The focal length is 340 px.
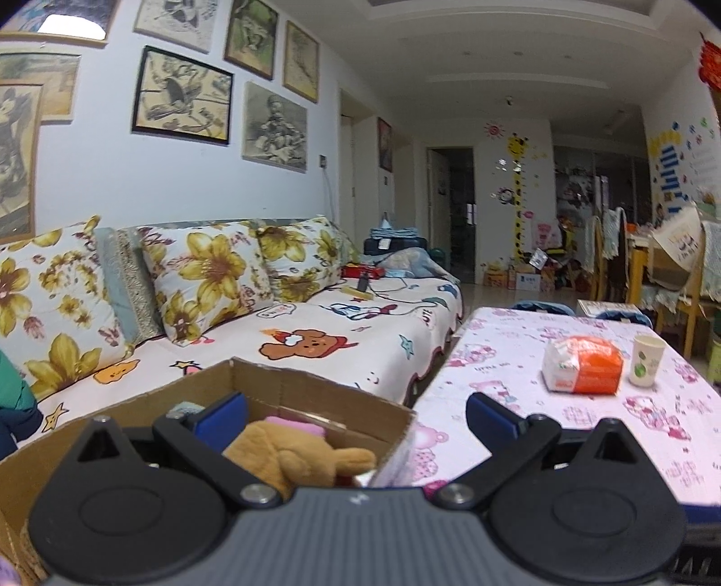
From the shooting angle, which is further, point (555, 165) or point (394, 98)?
point (555, 165)

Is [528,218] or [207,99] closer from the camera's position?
[207,99]

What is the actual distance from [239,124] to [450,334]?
1293 mm

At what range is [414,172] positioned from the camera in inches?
133.51

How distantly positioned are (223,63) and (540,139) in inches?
130.62

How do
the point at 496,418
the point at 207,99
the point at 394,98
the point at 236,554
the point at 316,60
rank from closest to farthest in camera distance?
the point at 236,554 < the point at 496,418 < the point at 207,99 < the point at 316,60 < the point at 394,98

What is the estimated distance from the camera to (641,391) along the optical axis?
14.51 inches

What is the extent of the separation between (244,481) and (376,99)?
3.176 metres

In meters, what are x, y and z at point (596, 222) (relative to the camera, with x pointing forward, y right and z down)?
(1.795, 1.617, -0.647)

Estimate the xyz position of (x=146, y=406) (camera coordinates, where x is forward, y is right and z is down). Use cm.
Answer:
(22.3, -16.8, 7.1)

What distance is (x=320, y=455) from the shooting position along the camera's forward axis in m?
0.143

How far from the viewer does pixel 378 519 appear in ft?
0.173

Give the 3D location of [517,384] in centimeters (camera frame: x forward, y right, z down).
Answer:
(44.3, 23.0, 9.6)

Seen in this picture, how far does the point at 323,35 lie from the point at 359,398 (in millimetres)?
2415

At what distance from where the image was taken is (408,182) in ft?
11.248

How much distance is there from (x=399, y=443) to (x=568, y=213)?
4.421 meters

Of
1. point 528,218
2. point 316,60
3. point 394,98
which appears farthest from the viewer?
point 528,218

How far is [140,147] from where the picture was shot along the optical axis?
855mm

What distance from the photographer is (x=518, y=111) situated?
277.3cm

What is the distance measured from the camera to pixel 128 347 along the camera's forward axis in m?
0.693

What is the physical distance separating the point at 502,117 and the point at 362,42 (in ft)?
6.700

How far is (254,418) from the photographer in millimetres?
301

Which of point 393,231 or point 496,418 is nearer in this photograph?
point 496,418
